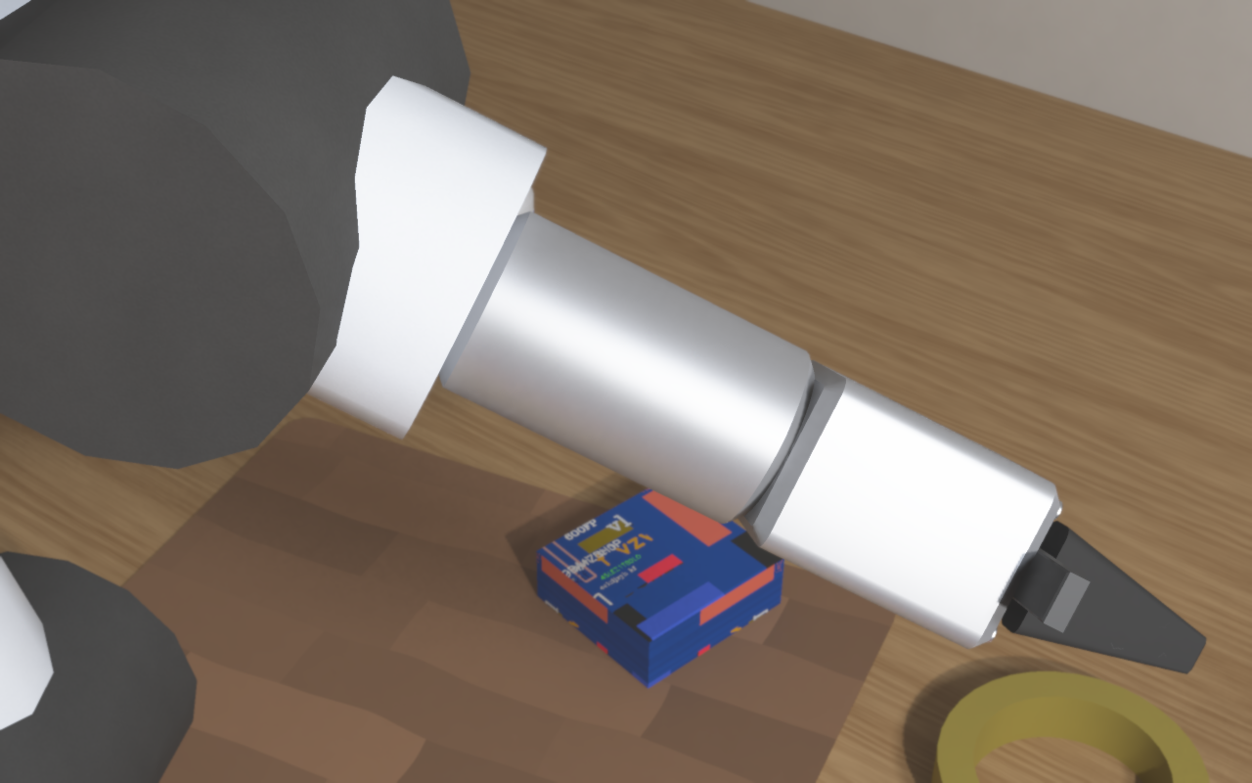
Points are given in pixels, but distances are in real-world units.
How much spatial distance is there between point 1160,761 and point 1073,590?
34.3 centimetres

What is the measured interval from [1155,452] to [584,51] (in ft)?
1.748

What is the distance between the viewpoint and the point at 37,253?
0.354 meters

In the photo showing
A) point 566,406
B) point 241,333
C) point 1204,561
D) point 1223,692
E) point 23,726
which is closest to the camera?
point 241,333

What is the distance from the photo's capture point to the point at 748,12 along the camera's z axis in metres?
1.282

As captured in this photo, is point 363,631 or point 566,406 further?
point 363,631

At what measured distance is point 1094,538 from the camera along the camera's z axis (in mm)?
821

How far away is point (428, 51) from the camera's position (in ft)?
1.330

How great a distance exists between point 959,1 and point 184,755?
75.2 centimetres

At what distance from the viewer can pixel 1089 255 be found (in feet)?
3.344

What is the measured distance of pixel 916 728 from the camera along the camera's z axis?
72.5 centimetres

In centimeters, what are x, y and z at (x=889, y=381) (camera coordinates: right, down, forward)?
(13.8, -0.5, 91.9)

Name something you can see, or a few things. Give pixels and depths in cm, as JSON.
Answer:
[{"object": "box", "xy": [657, 582], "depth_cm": 75.0}]

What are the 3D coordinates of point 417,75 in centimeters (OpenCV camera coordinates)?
(-4.8, -7.2, 39.8)

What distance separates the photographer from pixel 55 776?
1.734ft

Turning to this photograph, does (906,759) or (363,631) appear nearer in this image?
(906,759)

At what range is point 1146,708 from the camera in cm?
70.3

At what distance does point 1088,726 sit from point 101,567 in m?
0.440
